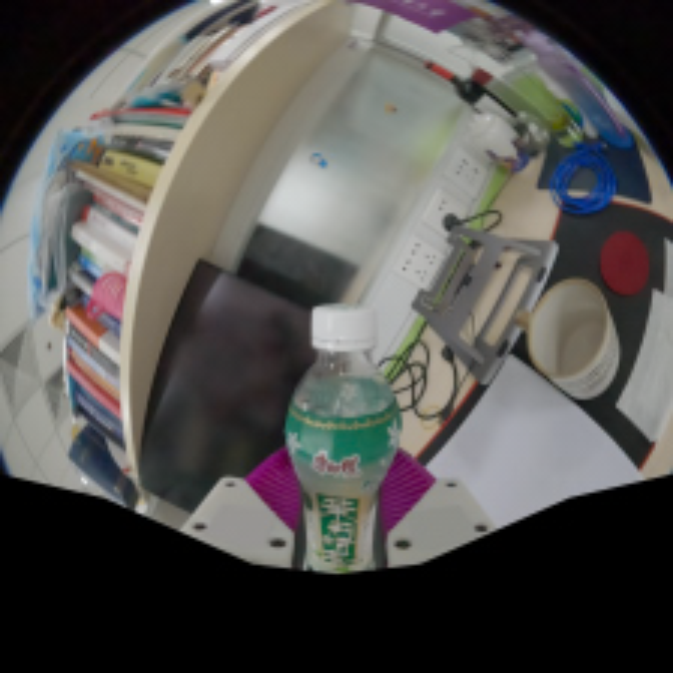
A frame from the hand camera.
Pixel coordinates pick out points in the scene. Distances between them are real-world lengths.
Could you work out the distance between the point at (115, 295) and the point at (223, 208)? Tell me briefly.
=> Best guess: 25.0 centimetres.
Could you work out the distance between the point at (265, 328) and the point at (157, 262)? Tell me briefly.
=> Best guess: 22.4 centimetres.
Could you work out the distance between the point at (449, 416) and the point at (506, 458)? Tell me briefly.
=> Best guess: 13.8 centimetres.
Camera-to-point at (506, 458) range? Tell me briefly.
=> Maybe 22.4 centimetres.
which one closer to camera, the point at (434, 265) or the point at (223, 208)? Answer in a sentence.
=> That would be the point at (223, 208).
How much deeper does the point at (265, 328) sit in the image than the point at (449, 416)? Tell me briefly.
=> Something like 9.3 centimetres.
